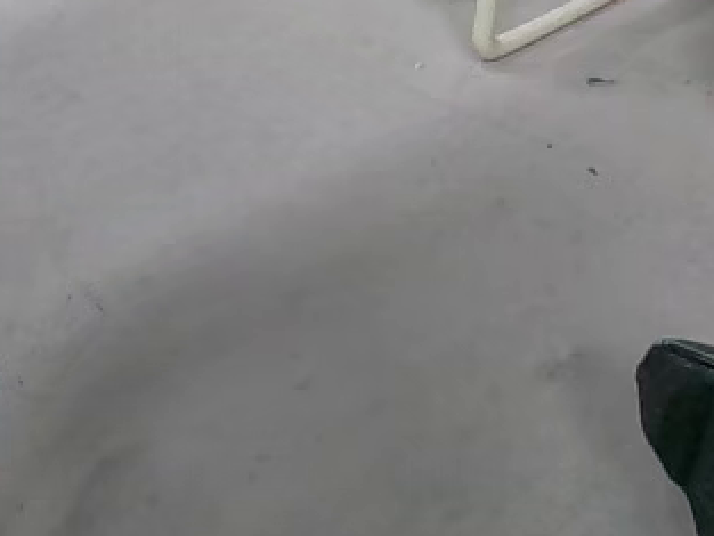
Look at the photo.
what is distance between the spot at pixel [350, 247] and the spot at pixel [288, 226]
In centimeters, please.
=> 1.1 cm
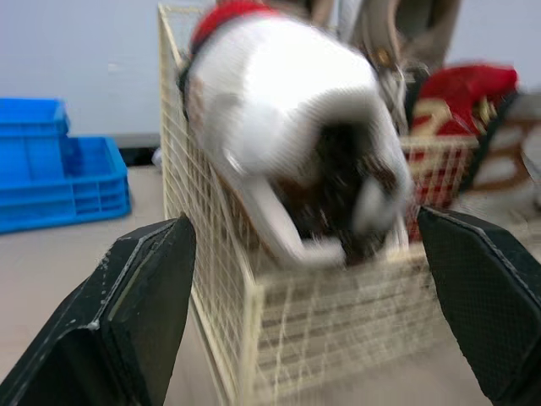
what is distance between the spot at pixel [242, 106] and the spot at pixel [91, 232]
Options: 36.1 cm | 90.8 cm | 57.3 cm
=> 36.1 cm
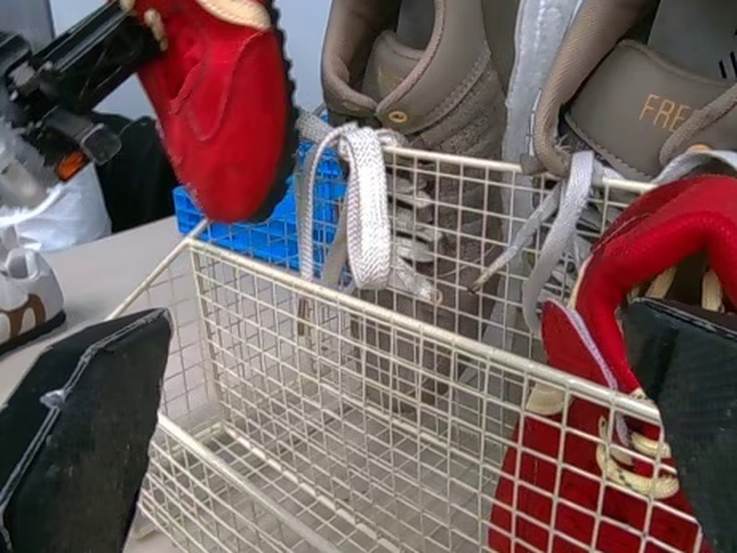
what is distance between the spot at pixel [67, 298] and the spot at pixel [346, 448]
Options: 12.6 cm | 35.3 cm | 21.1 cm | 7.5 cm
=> 35.3 cm
